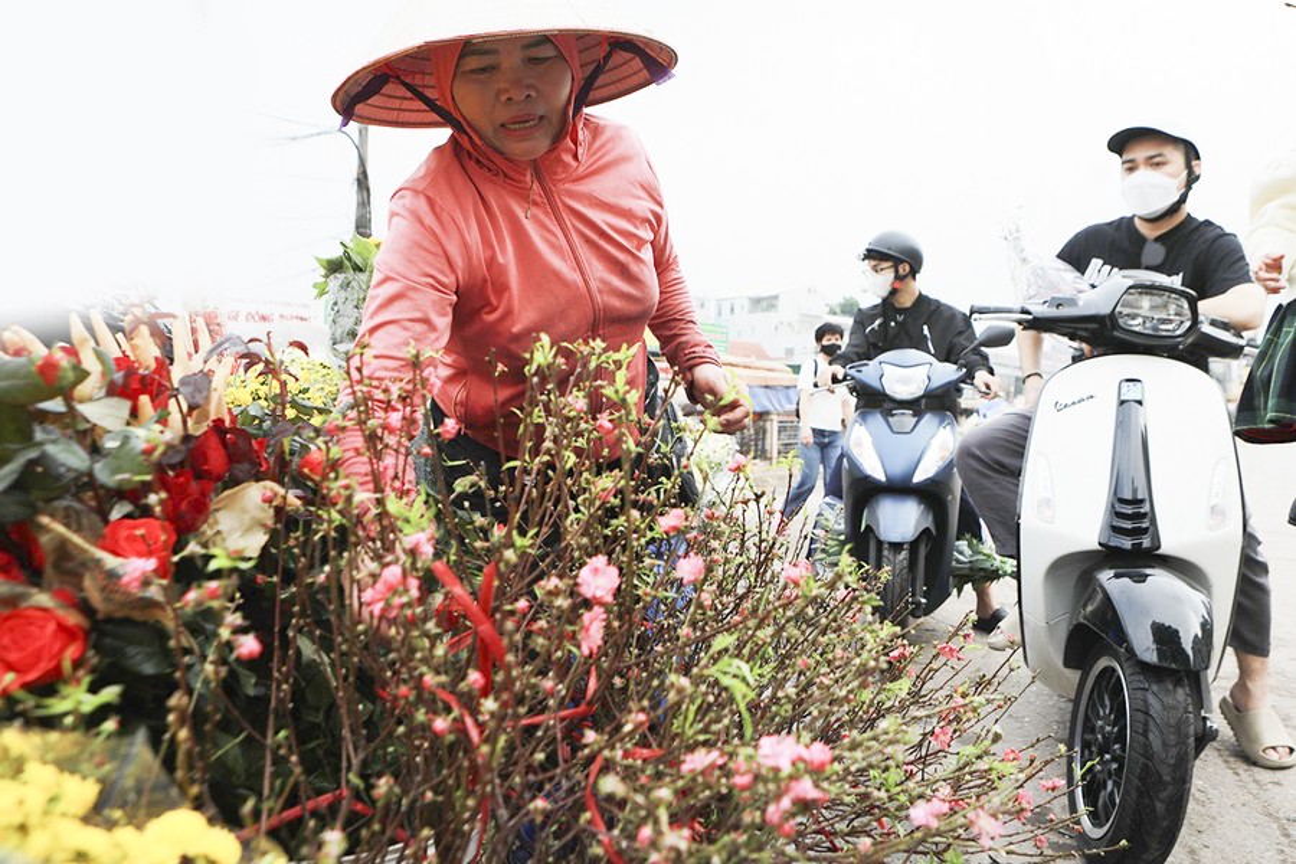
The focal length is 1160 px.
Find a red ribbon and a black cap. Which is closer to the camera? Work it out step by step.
Red ribbon: at (474, 608), depth ~ 126.2 cm
Black cap: at (1144, 131), depth ~ 281.7 cm
Depths: 126.2 < 281.7
Answer: red ribbon
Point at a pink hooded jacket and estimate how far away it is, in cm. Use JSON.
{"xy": [520, 265], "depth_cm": 194.7}
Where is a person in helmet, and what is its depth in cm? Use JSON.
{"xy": [920, 334], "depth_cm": 407.7}
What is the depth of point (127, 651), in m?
1.27
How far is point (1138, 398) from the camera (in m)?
2.41
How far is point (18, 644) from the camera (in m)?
1.21
